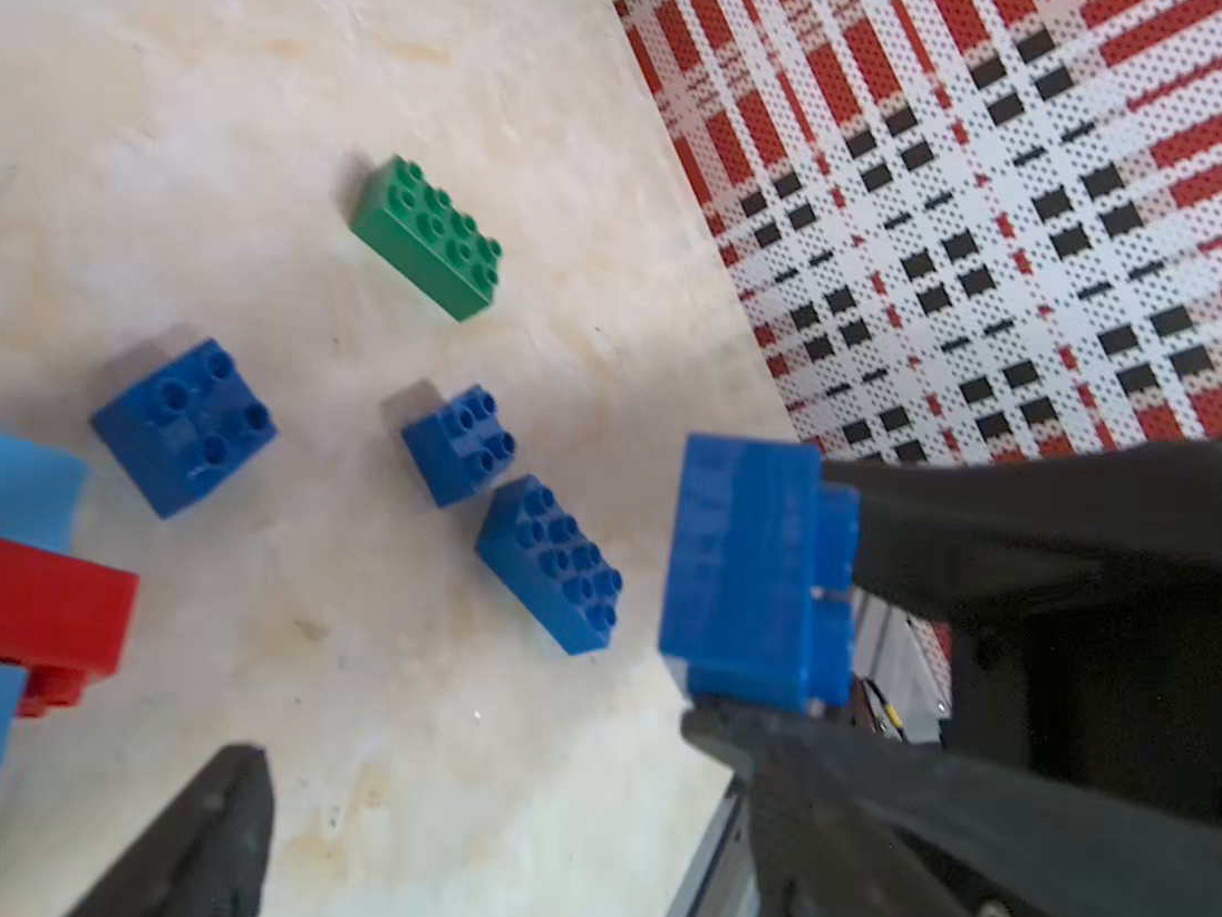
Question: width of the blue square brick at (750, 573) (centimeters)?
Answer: 2.8 cm.

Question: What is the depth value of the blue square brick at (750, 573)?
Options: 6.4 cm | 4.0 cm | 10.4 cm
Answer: 10.4 cm

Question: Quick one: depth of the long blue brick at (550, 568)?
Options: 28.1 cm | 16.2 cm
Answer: 28.1 cm

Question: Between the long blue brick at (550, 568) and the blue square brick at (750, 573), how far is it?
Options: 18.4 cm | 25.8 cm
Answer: 18.4 cm

